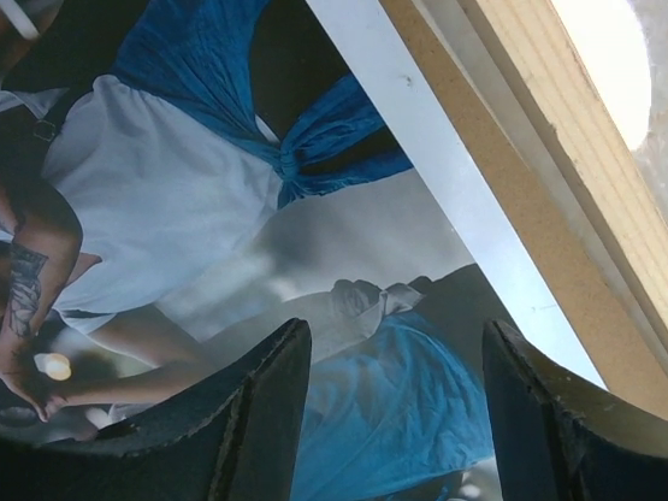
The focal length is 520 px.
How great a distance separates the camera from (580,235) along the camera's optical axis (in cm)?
16.5

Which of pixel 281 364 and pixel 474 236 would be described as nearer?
pixel 281 364

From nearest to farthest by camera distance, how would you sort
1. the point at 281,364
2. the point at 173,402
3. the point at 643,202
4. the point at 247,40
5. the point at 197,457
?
the point at 197,457, the point at 173,402, the point at 281,364, the point at 247,40, the point at 643,202

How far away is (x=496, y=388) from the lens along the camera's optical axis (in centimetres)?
12.1

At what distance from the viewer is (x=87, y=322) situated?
0.178 meters

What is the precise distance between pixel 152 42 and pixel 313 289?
84 millimetres

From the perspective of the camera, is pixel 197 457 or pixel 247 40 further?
pixel 247 40

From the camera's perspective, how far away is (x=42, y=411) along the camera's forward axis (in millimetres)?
192

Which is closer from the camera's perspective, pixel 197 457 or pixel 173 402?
pixel 197 457

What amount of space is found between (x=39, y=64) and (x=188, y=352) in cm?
9.5

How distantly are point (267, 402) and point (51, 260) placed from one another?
4.03 inches

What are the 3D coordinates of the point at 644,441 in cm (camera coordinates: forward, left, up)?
(6.0, -3.9, -2.4)

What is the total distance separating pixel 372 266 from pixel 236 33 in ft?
0.256

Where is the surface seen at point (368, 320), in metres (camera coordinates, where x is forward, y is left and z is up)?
(0.177, -0.012, -0.024)

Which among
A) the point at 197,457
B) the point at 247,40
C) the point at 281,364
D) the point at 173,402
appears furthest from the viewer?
the point at 247,40

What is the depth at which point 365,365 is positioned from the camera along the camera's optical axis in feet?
0.608

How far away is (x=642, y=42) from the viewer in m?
0.144

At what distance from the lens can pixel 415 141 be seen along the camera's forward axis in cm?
15.2

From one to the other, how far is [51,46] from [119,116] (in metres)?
0.022

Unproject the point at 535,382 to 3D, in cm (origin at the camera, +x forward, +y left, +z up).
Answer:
(9.1, -3.7, -2.4)

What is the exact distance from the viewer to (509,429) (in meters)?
0.107

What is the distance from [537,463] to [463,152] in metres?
0.094

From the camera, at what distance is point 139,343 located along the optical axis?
0.595 ft
